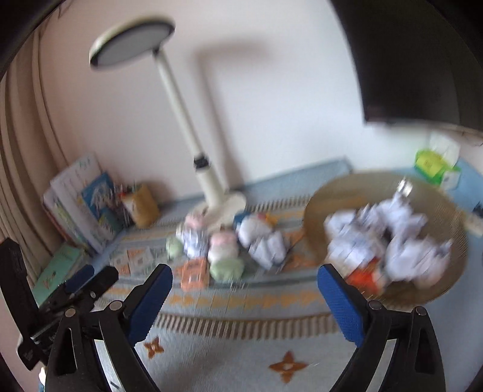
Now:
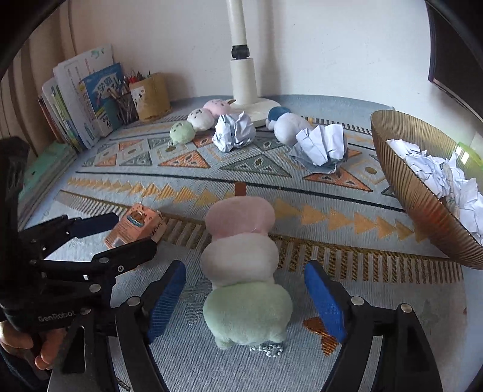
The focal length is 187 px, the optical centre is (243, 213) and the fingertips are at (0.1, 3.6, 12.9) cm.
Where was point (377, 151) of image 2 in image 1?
[312, 239]
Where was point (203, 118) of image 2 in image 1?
[187, 236]
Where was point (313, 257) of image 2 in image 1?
[271, 329]
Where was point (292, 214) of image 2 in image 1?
[256, 303]
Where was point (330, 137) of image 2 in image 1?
[272, 245]
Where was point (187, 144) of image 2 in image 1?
[181, 257]
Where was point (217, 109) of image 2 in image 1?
[195, 224]
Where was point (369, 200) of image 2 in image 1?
[314, 275]
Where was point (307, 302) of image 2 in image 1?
[269, 356]
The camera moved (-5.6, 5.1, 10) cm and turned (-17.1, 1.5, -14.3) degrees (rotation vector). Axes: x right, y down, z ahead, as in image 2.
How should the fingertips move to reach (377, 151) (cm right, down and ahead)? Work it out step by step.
In image 1: (312, 239)
Lens distortion: too large to triangulate
Estimated depth ≈ 14.8 cm
Right of the camera ≈ 13.9 cm
Down from the camera ≈ -6.4 cm
From the fingertips = (right, down, depth) − fingertips = (13.9, -6.4, 14.8) − (0.1, 3.6, 12.9) = (13.8, -10.0, 1.9) cm
Is that point where the fingertips would close? no
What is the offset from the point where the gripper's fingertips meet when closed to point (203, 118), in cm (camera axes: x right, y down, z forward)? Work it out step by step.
In image 1: (187, 236)
Lens distortion: too large to triangulate
Estimated depth ≈ 26.0 cm
Right of the camera ≈ -6.3 cm
Down from the camera ≈ -14.9 cm
From the fingertips = (right, down, depth) − fingertips = (-6.3, -14.9, 26.0) − (0.1, 3.6, 12.9) = (-6.4, -18.5, 13.1) cm
Is that point where the fingertips would close? no
